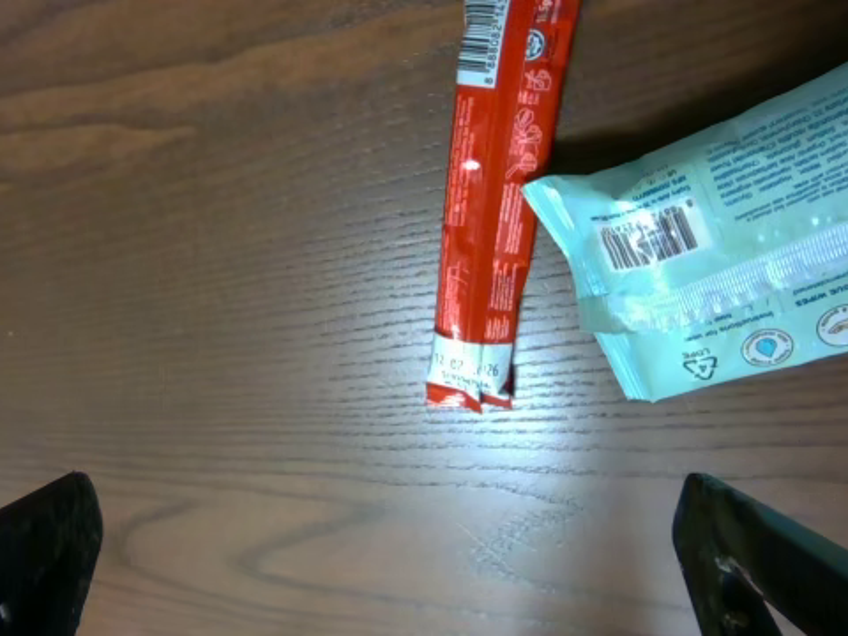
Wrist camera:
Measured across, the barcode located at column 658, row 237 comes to 0.014 m.
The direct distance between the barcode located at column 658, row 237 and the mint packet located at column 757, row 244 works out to 0.024 m.
